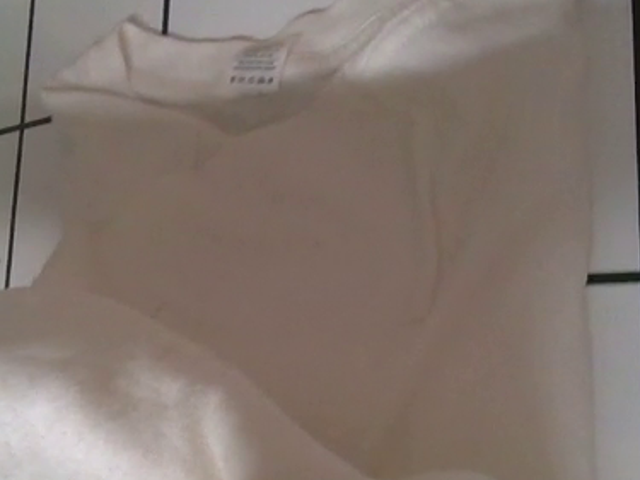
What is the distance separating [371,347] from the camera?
249 mm

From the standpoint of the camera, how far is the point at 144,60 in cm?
33.3

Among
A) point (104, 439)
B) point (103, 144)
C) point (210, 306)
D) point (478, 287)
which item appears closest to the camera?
point (104, 439)

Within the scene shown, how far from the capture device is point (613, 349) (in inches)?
8.45

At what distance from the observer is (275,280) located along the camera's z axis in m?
0.273

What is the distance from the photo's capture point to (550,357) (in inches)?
8.74

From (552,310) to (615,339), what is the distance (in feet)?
0.068

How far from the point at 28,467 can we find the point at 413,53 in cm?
20.7

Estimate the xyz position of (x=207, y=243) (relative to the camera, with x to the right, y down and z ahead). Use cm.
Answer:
(-4.9, 0.2, 29.3)

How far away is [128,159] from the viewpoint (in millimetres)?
324

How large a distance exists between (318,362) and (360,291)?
0.032 meters

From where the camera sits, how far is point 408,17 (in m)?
0.272

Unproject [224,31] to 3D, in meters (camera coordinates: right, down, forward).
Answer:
(-0.044, -0.094, 0.314)

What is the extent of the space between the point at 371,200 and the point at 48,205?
18.0cm

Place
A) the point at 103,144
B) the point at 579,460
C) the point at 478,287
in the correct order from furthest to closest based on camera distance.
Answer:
1. the point at 103,144
2. the point at 478,287
3. the point at 579,460

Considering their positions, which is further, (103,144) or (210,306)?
(103,144)

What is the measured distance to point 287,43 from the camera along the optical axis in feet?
0.971

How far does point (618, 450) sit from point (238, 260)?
15.7 centimetres

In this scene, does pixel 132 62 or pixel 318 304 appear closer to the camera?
pixel 318 304

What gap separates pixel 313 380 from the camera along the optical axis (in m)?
0.254

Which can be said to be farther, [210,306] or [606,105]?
[210,306]

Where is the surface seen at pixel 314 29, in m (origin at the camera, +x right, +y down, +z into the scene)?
(-0.003, -0.087, 0.291)
